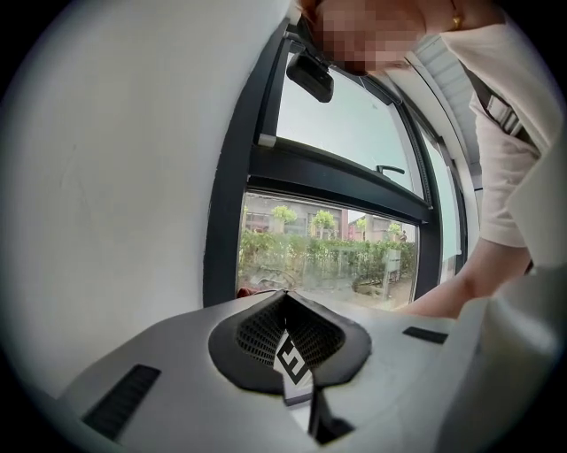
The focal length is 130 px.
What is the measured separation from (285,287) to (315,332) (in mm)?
305

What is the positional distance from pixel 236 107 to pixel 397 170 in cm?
55.1

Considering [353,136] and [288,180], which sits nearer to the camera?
[288,180]

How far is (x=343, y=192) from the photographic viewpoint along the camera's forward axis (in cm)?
29.4

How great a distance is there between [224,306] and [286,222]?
0.295 meters

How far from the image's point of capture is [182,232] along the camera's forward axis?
0.467 ft

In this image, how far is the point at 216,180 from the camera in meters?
0.170

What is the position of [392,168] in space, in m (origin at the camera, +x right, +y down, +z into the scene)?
(0.407, -0.213, 0.398)

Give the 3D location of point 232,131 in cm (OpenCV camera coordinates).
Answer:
(-8.2, -14.9, 17.9)

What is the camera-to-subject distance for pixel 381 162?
448 millimetres

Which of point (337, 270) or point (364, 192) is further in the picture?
point (337, 270)

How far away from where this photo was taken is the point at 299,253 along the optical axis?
14.66 inches

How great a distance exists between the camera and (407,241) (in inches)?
21.55

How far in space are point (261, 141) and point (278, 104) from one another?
0.373ft

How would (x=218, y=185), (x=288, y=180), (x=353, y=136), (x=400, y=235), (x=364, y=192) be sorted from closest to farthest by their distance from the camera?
(x=218, y=185)
(x=288, y=180)
(x=364, y=192)
(x=353, y=136)
(x=400, y=235)

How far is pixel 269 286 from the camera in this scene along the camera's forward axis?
0.339m

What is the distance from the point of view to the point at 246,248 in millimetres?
317

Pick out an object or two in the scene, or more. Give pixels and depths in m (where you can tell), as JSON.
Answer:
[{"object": "dark crossbar", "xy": [336, 180], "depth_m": 0.291}, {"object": "glass", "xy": [327, 257]}]
